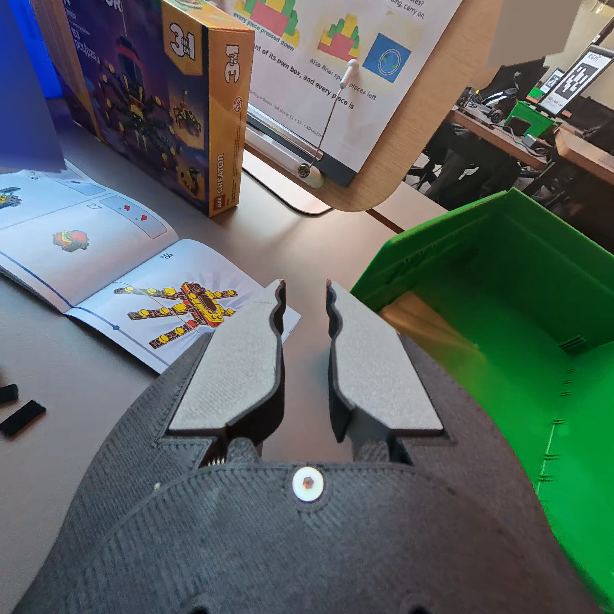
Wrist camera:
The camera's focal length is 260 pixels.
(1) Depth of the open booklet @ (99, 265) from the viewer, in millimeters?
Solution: It's 186 millimeters away.
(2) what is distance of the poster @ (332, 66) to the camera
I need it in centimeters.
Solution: Maybe 22 centimeters.
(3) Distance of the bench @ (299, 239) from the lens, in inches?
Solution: Roughly 11 inches.
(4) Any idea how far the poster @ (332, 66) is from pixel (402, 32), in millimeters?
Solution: Around 57 millimeters.
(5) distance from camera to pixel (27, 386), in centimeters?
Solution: Pixel (27, 386) sits about 14 centimeters away.
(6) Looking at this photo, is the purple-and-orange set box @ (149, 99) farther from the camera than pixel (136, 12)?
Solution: yes
